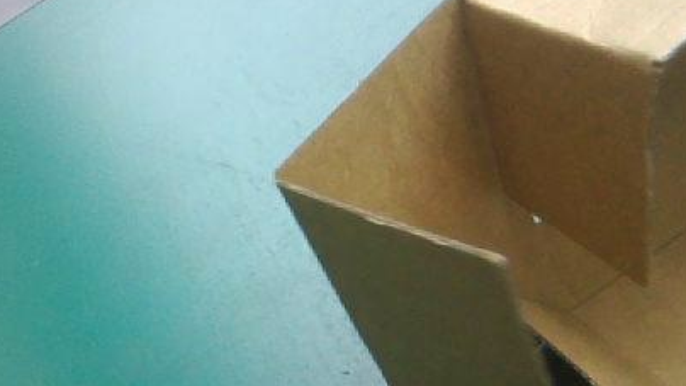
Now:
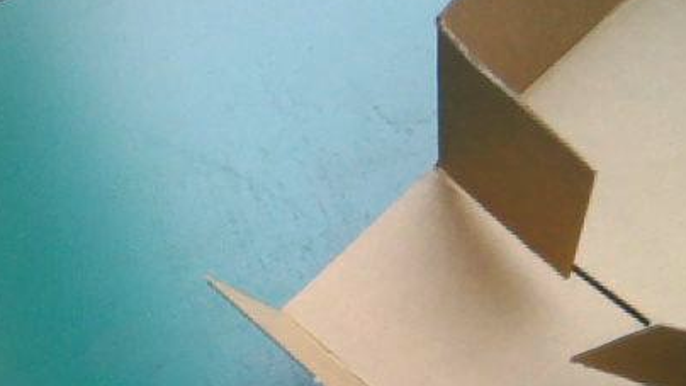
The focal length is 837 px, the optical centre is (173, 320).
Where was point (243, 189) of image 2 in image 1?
[244, 182]
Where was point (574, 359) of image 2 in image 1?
moved
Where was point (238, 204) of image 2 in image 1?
[241, 198]
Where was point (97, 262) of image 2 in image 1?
[113, 275]
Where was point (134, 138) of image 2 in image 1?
[132, 150]
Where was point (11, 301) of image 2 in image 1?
[35, 325]
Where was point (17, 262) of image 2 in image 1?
[37, 286]
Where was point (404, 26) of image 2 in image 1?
out of view
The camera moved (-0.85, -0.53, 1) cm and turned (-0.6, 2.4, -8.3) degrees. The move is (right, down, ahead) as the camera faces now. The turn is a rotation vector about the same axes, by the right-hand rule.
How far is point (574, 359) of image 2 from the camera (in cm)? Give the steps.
Match in image 1: it moved, so can't triangulate
Estimated depth ≈ 35.8 cm
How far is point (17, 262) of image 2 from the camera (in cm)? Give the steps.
Match in image 1: (37, 286)
Lens distortion: small
Without the rotation = (37, 286) rotated by (0.6, -2.4, 8.3) degrees = (8, 255)
Parallax in x = 8 − 17 = -9 px, too small to triangulate
Estimated depth ≈ 53.9 cm
